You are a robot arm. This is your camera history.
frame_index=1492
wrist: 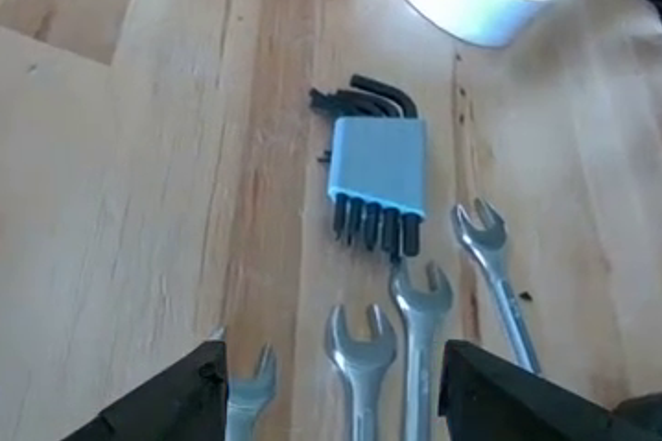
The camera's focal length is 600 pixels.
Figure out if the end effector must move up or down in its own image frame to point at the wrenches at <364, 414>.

Down, in its own frame.

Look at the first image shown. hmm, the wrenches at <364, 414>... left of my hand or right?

Right, no doubt.

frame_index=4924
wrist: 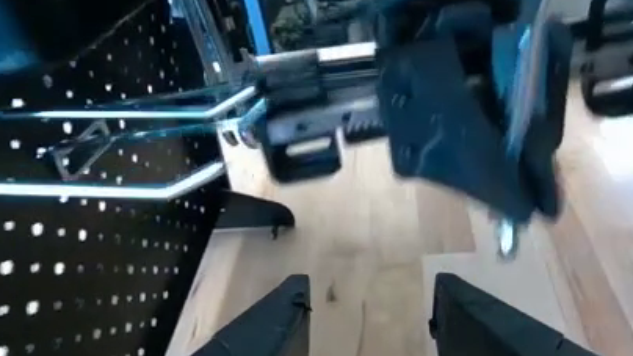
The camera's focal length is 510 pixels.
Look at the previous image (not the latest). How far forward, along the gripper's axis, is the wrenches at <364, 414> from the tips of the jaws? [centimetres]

About 8.7 cm, forward only.

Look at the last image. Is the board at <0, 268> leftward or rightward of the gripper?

Confirmed: left.

